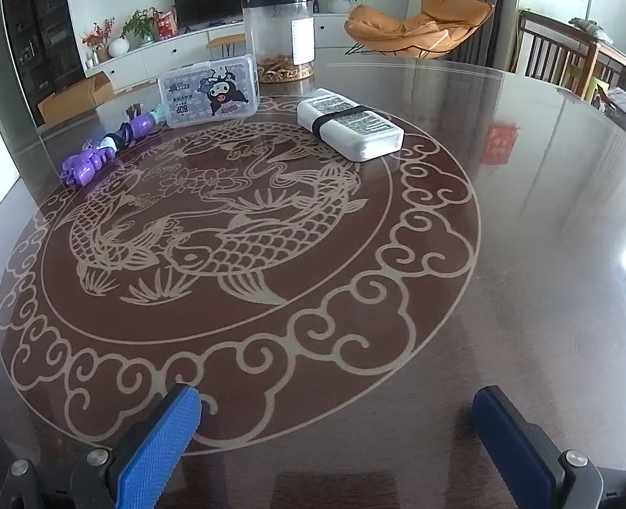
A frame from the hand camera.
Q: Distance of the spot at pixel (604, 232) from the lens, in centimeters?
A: About 17.0 cm from the camera.
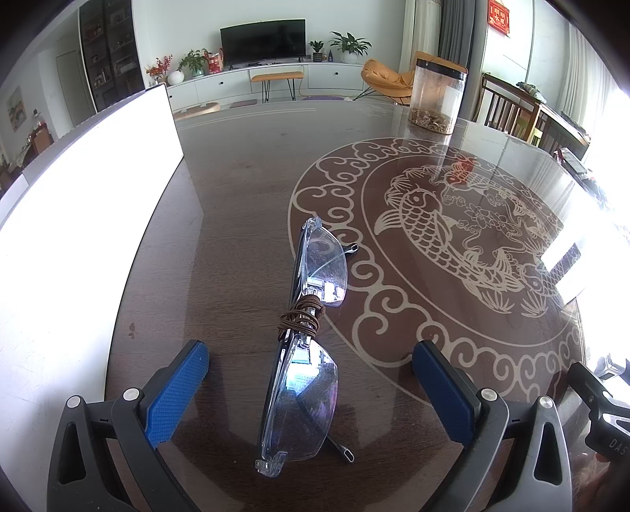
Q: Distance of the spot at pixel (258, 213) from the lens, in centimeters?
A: About 17.9 cm from the camera.
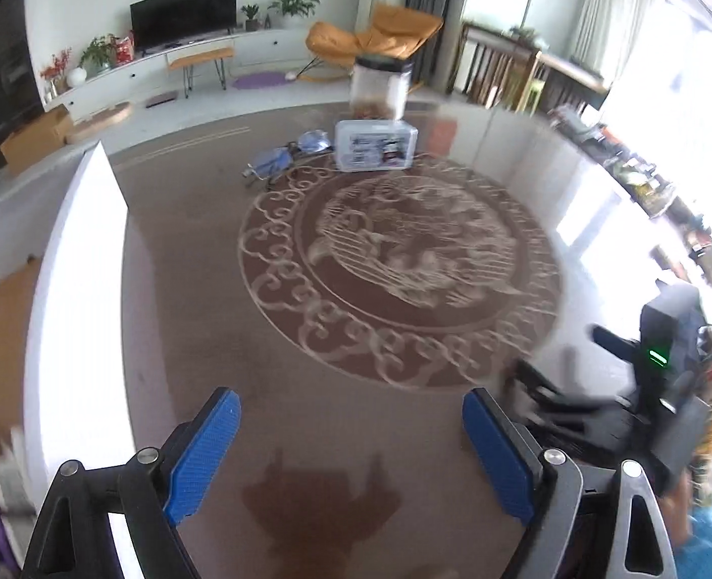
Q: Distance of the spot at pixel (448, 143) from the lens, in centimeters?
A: About 47.5 cm from the camera.
